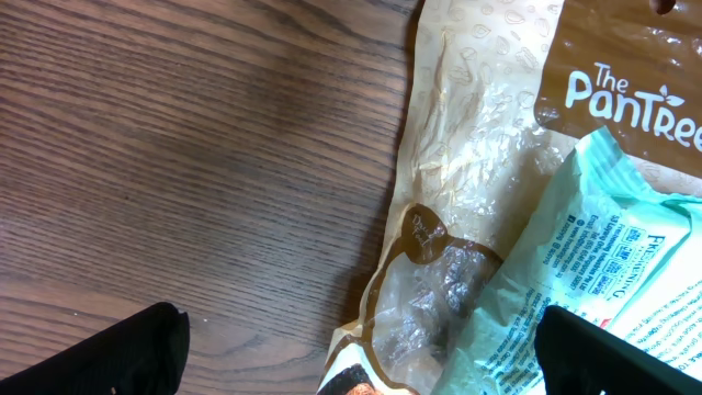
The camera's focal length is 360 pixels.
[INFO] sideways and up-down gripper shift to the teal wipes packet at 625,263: 0.072 m to the right, 0.017 m up
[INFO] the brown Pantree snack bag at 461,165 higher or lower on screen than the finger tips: higher
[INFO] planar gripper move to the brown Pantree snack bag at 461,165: 0.038 m to the right, 0.029 m up
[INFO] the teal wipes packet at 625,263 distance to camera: 0.091 m
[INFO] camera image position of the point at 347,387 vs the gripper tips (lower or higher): lower
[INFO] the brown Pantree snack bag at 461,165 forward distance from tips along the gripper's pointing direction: 0.044 m
